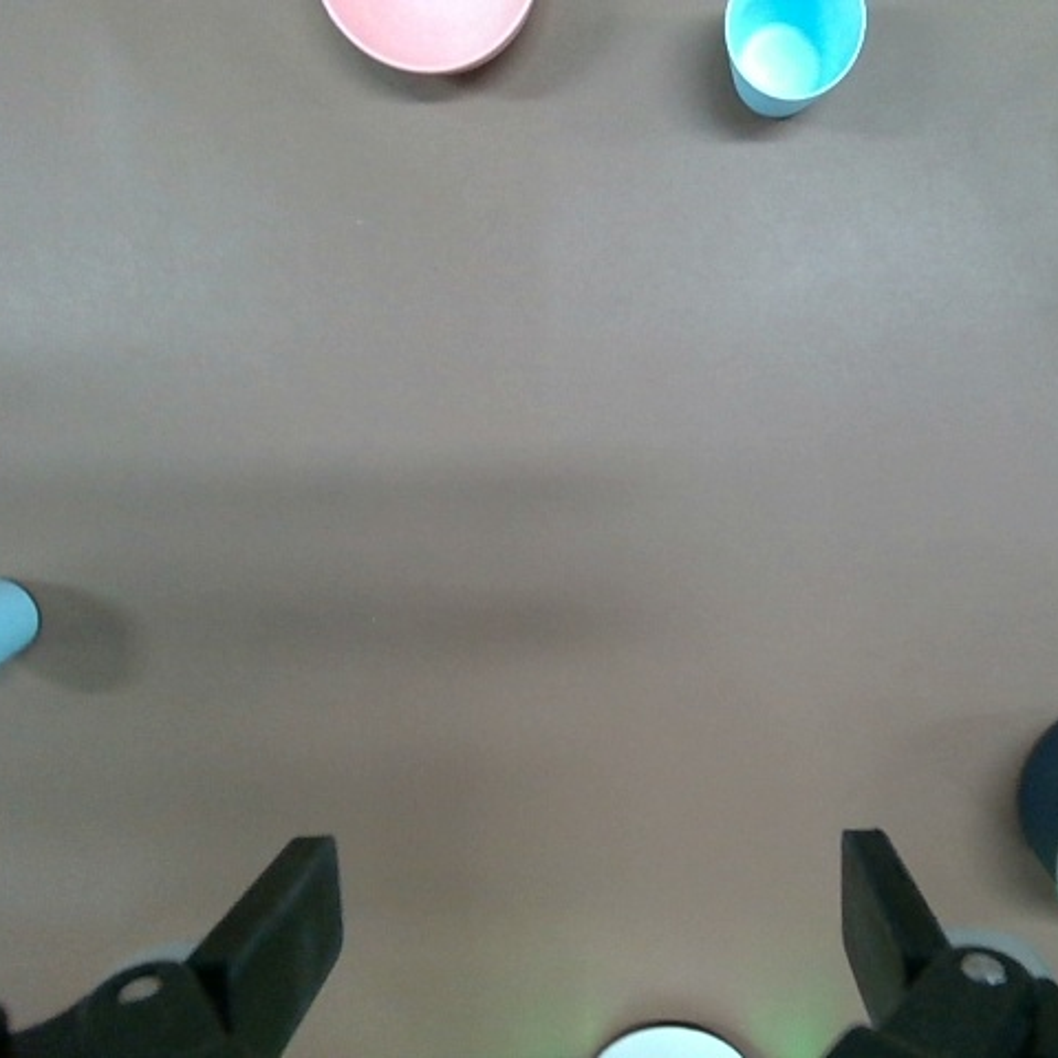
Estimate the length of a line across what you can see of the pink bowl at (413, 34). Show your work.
True span ≈ 10.2 cm
Edges: (347, 37), (514, 37)
Span in pixels = 514 - 347 = 167 px
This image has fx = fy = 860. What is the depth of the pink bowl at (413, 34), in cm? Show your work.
Depth = focal length · true span / span in pixels = 860 · 10.2 / 167 = 52.5 cm
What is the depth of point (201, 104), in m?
0.555
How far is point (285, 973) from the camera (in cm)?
12.6
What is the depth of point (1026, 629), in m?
0.611
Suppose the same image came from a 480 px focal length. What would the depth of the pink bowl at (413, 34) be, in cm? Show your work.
Depth = focal length · true span / span in pixels = 480 · 10.2 / 167 = 29.3 cm
